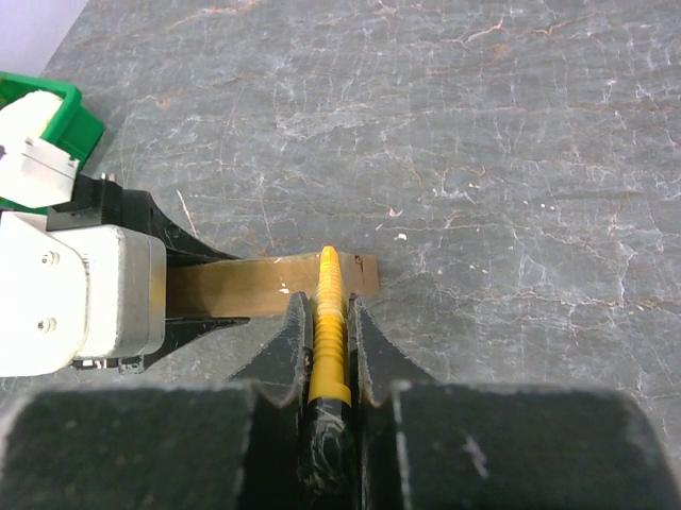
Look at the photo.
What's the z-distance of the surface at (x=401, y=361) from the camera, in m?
Close to 0.089 m.
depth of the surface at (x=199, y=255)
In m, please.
The depth is 0.250 m.
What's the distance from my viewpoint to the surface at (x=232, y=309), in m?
Roughly 0.245 m.
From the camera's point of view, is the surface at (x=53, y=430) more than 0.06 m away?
No
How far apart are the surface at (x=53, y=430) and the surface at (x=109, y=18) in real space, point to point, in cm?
That's roughly 75.0 cm.
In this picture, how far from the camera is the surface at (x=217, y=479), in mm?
Estimated at 35 mm.
